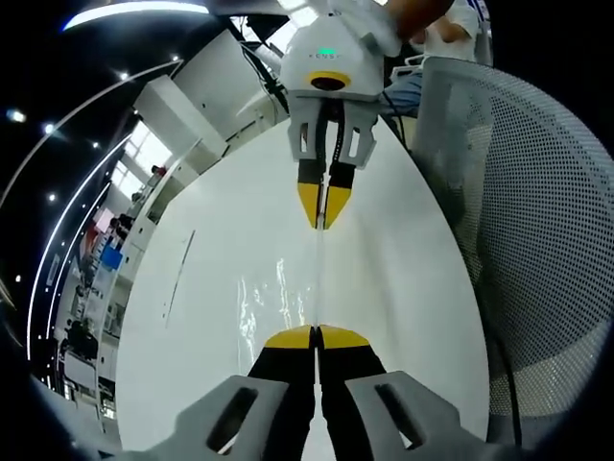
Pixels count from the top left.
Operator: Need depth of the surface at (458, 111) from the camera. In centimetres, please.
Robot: 16
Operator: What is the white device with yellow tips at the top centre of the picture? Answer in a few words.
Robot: Another robot gripper
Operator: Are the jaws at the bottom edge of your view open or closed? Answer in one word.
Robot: Closed
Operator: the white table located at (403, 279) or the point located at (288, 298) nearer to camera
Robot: white table
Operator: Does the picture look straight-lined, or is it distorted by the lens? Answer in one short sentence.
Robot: The picture is strongly distorted by a wide fisheye lens.
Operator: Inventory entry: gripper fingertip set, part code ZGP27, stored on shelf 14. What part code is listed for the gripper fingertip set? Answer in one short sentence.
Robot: The part code listed is ZGP27.
